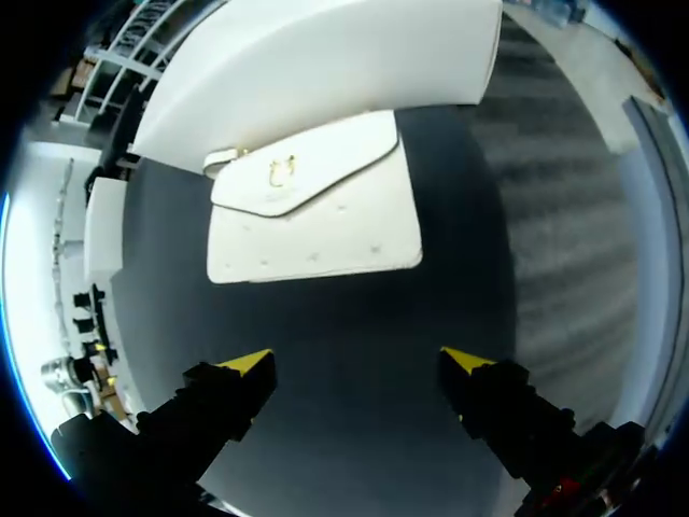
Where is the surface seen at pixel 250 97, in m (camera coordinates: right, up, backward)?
(-0.099, 0.159, -0.153)

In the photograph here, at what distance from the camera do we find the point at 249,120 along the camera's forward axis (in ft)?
0.607

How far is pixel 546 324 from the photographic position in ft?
0.529

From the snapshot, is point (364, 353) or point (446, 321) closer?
point (446, 321)

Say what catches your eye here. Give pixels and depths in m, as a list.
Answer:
- bag [314,205]: 0.160 m

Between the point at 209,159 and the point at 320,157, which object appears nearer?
the point at 320,157

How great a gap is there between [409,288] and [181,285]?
36.5 cm

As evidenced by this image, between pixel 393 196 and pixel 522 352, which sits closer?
pixel 393 196

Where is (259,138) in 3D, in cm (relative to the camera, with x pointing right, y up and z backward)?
(-11.3, 15.2, -22.1)

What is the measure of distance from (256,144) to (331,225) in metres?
0.176

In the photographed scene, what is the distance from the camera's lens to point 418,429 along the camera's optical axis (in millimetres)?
200

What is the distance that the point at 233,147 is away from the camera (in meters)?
0.220

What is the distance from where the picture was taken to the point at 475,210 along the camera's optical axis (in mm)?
183

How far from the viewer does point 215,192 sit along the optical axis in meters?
0.195

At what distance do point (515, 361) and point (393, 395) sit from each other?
0.427 feet

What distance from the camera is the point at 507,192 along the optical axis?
17.2cm

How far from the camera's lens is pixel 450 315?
0.192 m

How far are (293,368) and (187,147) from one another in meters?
0.300
